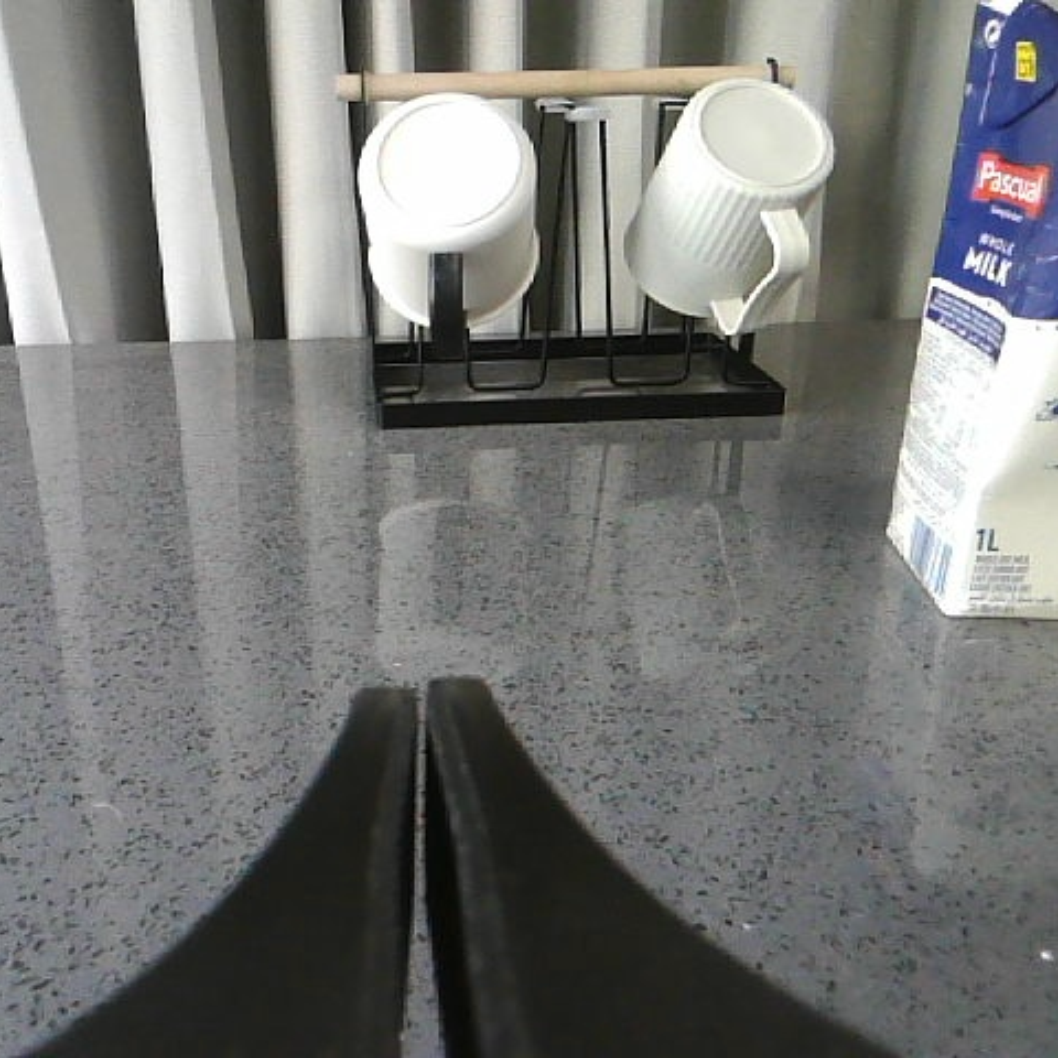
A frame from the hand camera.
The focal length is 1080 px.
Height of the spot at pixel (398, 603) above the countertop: 0.0 cm.
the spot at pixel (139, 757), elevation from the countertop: 0.0 cm.
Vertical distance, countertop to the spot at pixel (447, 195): 12.4 cm.
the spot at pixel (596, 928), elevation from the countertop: 14.2 cm.
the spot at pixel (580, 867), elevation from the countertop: 14.1 cm.
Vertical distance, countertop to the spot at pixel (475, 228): 11.0 cm.
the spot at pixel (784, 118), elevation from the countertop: 15.3 cm.
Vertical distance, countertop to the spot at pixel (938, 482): 4.1 cm.
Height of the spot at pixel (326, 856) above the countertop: 14.0 cm.
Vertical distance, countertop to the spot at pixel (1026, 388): 8.6 cm.
